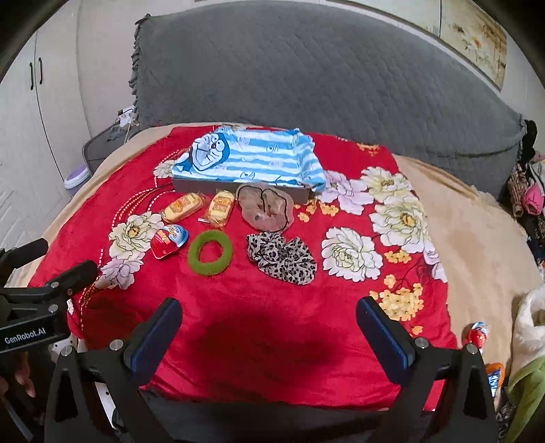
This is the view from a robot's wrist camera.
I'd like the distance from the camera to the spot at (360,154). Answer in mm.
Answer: 565 mm
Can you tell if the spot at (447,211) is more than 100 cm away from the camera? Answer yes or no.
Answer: no
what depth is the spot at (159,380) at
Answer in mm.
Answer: 187 mm
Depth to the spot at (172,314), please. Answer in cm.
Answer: 9.5 cm
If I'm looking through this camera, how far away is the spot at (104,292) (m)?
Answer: 0.252 m
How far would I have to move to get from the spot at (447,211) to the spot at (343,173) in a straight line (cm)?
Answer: 37.4 cm
